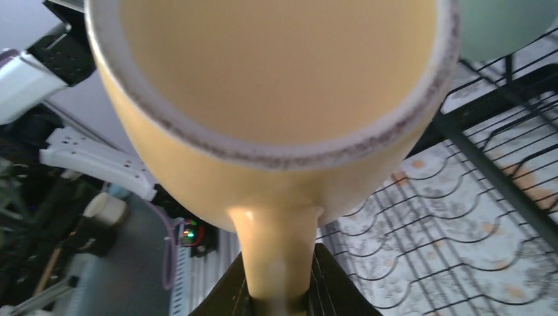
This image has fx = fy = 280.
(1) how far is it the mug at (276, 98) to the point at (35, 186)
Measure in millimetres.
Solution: 3979
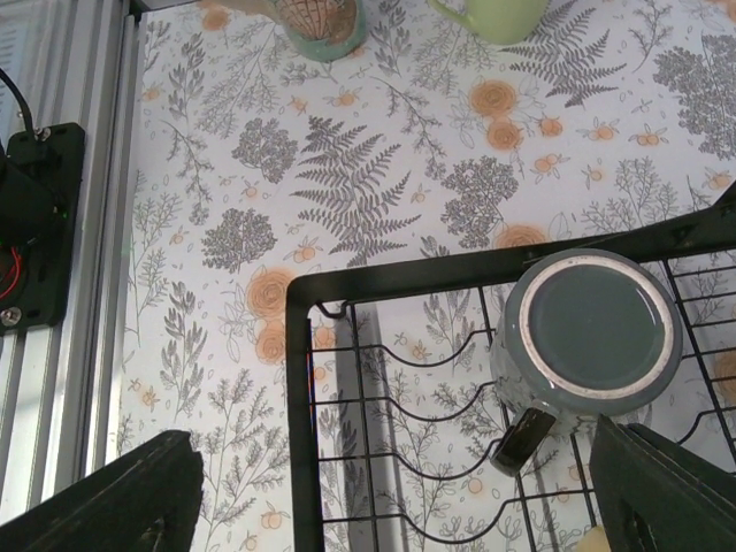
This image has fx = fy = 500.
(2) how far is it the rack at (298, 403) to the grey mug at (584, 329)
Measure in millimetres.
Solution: 167
